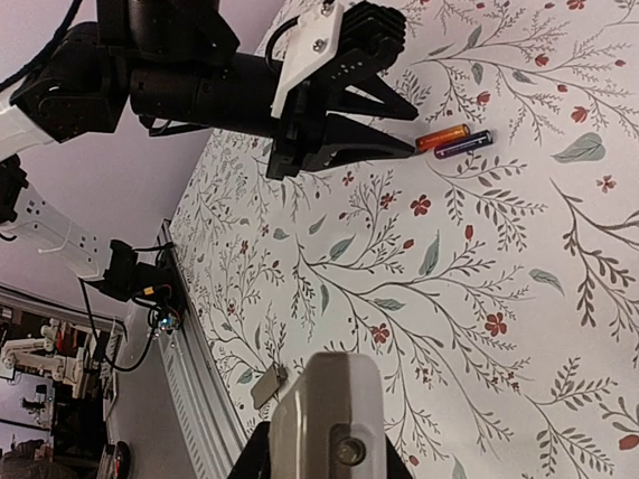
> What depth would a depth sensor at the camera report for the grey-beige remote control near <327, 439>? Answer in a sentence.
The grey-beige remote control near <327, 439> appears at a camera distance of 5.9 cm.
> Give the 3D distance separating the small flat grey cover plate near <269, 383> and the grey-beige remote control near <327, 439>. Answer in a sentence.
The distance of the small flat grey cover plate near <269, 383> from the grey-beige remote control near <327, 439> is about 29.9 cm.
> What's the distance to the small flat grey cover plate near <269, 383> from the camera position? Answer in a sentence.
In camera coordinates, the small flat grey cover plate near <269, 383> has a depth of 33.7 cm.
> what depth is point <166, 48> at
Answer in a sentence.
The depth of point <166, 48> is 18.9 cm.
